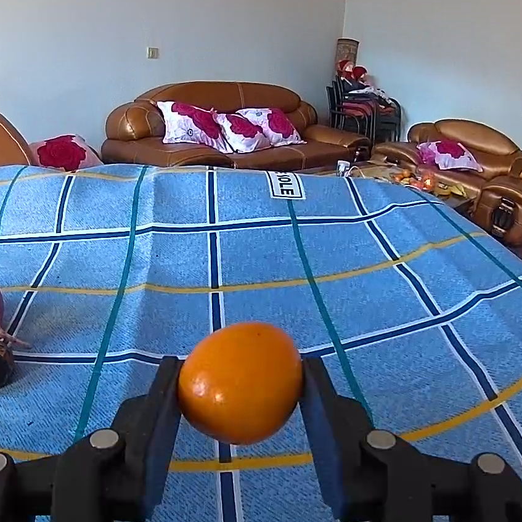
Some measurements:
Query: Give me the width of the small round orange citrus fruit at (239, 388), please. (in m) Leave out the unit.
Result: 0.033
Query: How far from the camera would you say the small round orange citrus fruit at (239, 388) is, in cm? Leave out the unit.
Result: 9.6
